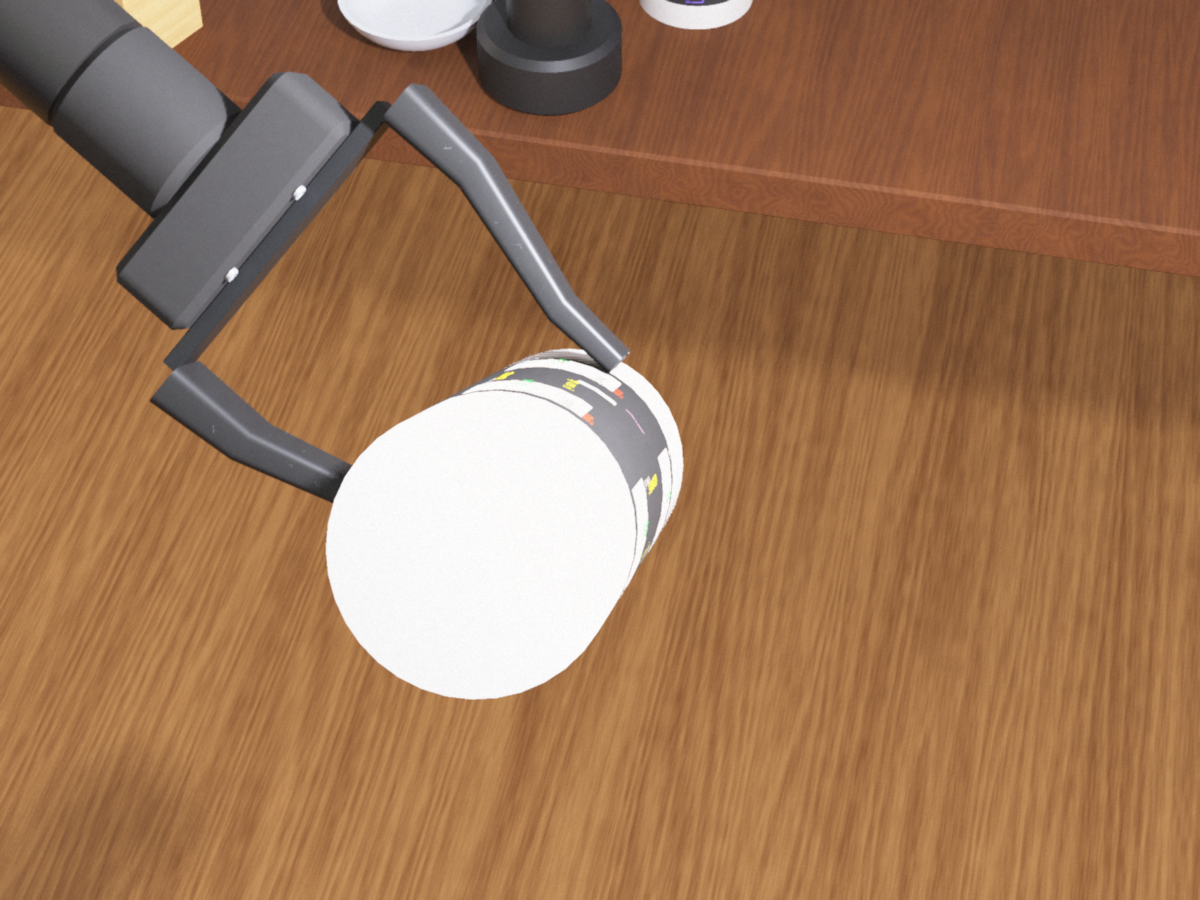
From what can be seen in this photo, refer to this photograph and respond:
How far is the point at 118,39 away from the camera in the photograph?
2.433 feet

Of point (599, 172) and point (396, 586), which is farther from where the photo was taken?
point (599, 172)

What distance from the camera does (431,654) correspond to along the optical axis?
2.012 feet

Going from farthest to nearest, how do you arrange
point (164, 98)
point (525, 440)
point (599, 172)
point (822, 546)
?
point (822, 546) → point (599, 172) → point (164, 98) → point (525, 440)

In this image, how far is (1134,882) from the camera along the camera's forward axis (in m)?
1.90

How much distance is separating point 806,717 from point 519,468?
56.71 inches

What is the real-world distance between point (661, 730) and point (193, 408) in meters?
1.29

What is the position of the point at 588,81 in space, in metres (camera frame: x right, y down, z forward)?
(-0.006, -0.189, 1.222)

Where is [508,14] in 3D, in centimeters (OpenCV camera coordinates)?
(-4.7, -22.4, 122.1)

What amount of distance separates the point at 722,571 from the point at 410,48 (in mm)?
954

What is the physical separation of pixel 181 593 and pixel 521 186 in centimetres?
63.0

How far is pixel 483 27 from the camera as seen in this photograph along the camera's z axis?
1.23m

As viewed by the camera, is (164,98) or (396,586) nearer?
(396,586)

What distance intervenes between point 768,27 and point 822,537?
0.93 m

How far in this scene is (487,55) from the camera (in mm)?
1223

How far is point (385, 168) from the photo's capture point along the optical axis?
251.6 cm

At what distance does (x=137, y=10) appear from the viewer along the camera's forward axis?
1238mm

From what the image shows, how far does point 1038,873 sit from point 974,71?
85.5cm

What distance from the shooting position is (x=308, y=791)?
77.19 inches

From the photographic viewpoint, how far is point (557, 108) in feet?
4.03

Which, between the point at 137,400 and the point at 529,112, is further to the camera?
the point at 137,400

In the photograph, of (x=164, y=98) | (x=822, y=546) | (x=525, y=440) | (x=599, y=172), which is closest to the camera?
(x=525, y=440)

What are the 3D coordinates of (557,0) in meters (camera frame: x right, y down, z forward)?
(-0.021, -0.227, 1.198)
